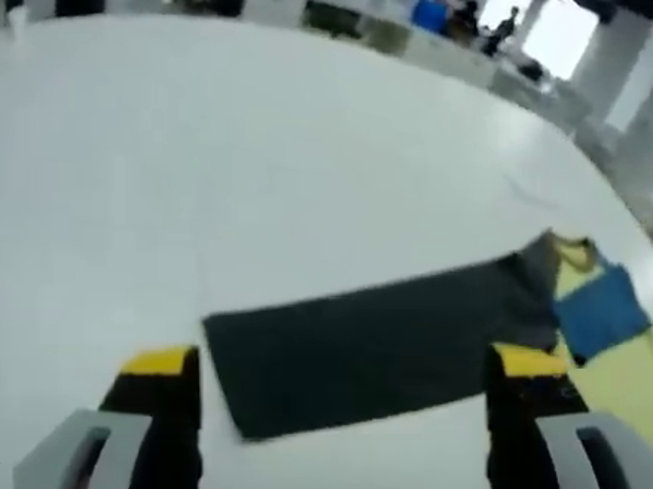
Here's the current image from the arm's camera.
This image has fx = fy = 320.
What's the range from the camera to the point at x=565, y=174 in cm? 63.6
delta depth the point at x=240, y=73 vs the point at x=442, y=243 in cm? 14.1
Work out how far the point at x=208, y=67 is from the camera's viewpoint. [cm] 45.2
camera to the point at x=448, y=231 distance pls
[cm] 33.5
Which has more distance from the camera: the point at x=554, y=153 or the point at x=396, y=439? point at x=554, y=153
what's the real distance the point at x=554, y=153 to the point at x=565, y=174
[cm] 11.9
